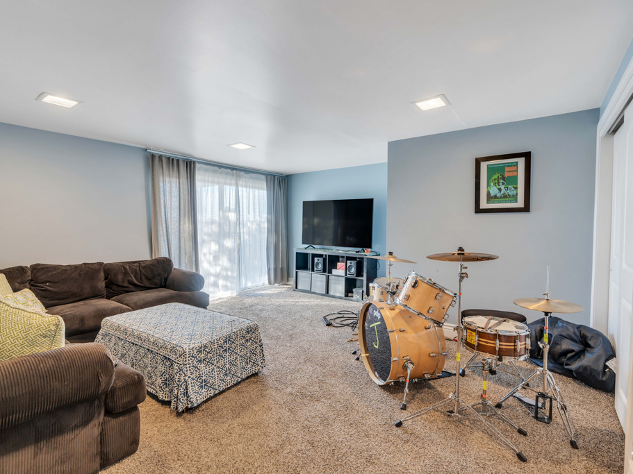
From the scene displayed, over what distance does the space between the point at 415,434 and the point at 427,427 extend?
116 mm

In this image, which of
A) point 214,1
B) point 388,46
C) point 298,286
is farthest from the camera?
point 298,286

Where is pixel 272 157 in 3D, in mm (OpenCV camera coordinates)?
(-703, -1262, 4827)

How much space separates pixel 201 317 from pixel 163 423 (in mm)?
822

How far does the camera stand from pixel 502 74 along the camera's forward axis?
220 centimetres

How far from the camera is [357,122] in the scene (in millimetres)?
3177

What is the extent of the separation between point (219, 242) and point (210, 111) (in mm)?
2830

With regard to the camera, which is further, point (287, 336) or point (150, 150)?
point (150, 150)

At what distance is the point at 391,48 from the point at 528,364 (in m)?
2.85

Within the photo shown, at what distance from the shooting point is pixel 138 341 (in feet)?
7.30

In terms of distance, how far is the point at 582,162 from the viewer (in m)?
2.92

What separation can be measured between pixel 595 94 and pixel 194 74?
313 centimetres

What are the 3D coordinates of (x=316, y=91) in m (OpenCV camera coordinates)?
(-0.01, -1.15, 2.43)

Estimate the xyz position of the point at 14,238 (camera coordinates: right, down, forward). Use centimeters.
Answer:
(-320, 2, 314)

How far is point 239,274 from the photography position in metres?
5.61

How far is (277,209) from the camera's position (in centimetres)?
637

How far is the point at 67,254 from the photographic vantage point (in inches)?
138

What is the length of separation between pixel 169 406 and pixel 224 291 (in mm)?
3274

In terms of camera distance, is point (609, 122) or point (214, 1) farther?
point (609, 122)

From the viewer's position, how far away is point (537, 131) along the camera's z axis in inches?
122

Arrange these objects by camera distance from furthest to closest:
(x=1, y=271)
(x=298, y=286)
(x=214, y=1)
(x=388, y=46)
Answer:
1. (x=298, y=286)
2. (x=1, y=271)
3. (x=388, y=46)
4. (x=214, y=1)

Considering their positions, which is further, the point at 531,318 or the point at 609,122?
the point at 531,318

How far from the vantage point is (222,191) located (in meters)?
5.32
